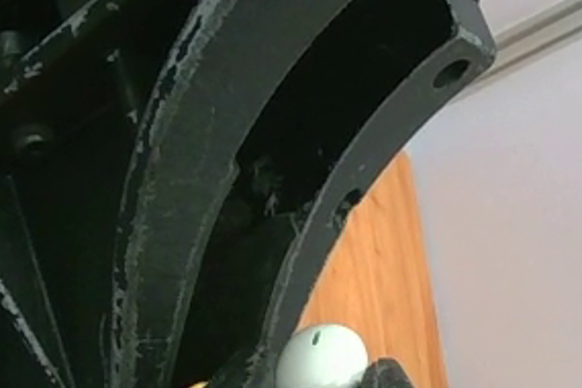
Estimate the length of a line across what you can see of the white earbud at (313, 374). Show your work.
Actual size ~ 1.3 cm
Edge pixels: (276, 374), (362, 374)
Size in pixels = 362 - 276 = 86 px
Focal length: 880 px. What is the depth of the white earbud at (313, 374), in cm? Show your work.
Distance = focal length * actual size / size in pixels = 880 * 1.3 / 86 = 13.3 cm
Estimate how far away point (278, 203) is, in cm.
16.3
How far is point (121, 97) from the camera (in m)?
0.130
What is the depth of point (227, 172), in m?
0.134
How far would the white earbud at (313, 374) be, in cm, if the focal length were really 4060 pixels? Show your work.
Distance = focal length * actual size / size in pixels = 4060 * 1.3 / 86 = 61.4 cm
